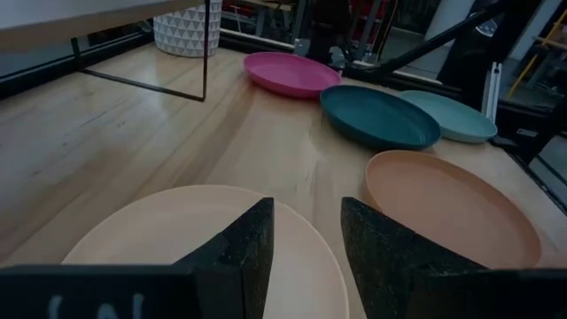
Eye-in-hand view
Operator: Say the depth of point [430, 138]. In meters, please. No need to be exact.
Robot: Roughly 0.44m
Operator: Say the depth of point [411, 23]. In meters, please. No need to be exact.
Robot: Roughly 4.09m
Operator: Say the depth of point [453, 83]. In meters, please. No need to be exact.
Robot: Roughly 0.73m
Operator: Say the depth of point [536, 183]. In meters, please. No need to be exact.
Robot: Roughly 0.42m
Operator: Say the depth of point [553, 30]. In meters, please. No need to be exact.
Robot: Roughly 3.48m
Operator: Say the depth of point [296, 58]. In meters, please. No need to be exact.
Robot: Roughly 0.63m
